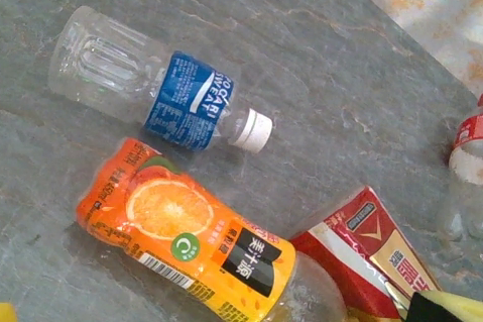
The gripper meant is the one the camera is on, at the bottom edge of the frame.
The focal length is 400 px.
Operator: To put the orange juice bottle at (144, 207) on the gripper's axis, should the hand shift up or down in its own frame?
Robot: For pointing at the orange juice bottle at (144, 207), the required vertical shift in gripper coordinates is down.
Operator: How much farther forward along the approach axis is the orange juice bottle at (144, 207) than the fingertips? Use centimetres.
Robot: That'd be 11.6 cm.
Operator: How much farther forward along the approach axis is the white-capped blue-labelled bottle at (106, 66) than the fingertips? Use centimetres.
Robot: That'd be 19.1 cm.
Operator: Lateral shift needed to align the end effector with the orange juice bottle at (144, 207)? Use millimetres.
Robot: Roughly 36 mm left for the orange juice bottle at (144, 207).
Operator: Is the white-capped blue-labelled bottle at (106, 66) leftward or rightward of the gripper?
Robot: Left, judging by the image.
